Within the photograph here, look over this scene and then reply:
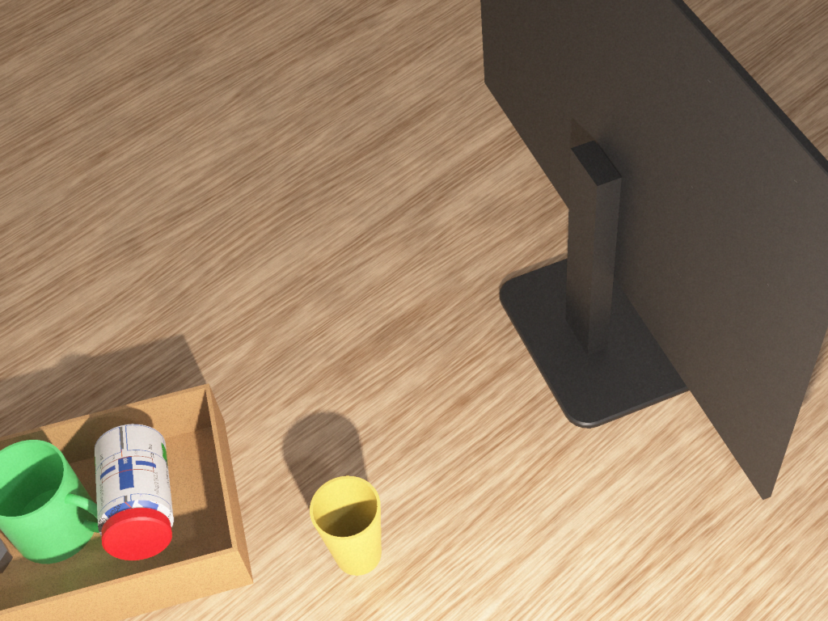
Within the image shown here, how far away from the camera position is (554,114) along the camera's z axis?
116.7 cm

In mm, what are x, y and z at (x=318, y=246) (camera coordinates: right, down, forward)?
(-118, -79, 1404)

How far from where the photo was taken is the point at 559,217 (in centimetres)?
139.9

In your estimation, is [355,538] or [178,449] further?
[178,449]

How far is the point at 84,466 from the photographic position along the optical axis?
1235 mm

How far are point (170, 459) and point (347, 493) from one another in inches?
9.31

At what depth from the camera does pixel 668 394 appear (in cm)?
121.9

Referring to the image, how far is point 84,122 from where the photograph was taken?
1582mm

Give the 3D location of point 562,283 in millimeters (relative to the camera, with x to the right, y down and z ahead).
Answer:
(173, -32, 1322)

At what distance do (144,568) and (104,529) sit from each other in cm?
10.5

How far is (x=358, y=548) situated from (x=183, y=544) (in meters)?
0.21

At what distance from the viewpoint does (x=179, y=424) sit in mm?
1234

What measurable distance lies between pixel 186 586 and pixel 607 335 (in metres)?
0.51

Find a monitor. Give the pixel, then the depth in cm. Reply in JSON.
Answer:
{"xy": [665, 221], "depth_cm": 99.2}

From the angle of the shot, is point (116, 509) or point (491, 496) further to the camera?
point (491, 496)

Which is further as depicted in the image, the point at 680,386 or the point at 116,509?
the point at 680,386

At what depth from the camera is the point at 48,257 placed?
1.43 meters

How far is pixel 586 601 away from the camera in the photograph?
1.10 metres

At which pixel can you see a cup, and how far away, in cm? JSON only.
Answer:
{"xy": [348, 517], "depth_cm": 113.4}
